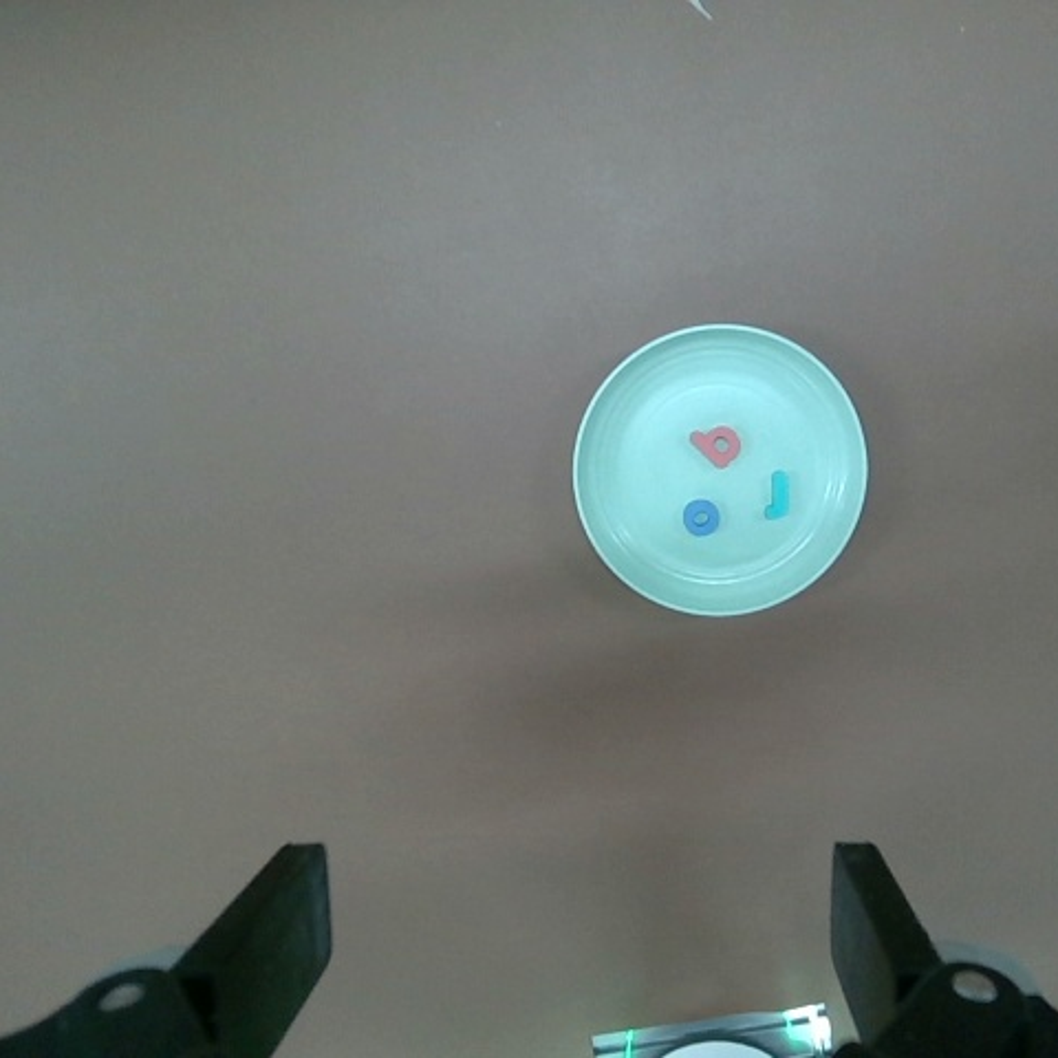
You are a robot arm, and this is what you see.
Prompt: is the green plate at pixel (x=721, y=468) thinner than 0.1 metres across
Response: no

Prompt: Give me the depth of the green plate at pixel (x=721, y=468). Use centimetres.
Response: about 59.4 centimetres

